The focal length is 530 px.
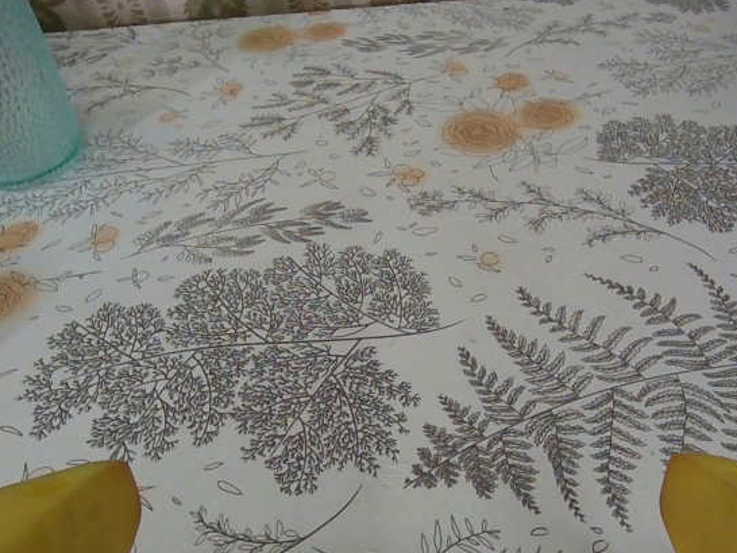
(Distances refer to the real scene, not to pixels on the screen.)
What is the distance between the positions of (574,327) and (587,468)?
0.06m

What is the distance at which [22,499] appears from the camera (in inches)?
3.07

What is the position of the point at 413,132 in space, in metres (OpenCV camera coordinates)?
(0.025, -0.078, 0.286)

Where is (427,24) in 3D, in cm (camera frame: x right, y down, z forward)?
(4.2, -17.7, 37.1)

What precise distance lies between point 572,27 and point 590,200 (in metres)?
0.18

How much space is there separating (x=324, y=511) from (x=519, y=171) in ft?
0.59

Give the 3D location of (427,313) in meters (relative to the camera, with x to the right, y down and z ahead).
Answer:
(0.023, 0.014, 0.205)

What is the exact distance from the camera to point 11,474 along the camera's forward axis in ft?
0.58

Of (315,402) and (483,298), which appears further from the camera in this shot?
(483,298)

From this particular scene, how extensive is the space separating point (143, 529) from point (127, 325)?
83 millimetres

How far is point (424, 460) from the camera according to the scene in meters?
0.17

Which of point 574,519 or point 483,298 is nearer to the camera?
point 574,519

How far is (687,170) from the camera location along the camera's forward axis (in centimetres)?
24.8

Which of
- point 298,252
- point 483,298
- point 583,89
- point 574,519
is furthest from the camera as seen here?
point 583,89

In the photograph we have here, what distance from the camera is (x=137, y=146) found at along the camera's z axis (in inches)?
11.71

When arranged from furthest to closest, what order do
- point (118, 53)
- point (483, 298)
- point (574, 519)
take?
1. point (118, 53)
2. point (483, 298)
3. point (574, 519)

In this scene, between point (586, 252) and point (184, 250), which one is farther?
point (184, 250)

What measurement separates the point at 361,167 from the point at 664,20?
0.836ft

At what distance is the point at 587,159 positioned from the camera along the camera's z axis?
0.26 meters

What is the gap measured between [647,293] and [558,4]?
27.3 cm

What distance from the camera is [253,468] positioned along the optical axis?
0.17 metres

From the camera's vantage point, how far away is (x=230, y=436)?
178 millimetres

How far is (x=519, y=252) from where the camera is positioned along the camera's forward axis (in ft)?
0.73
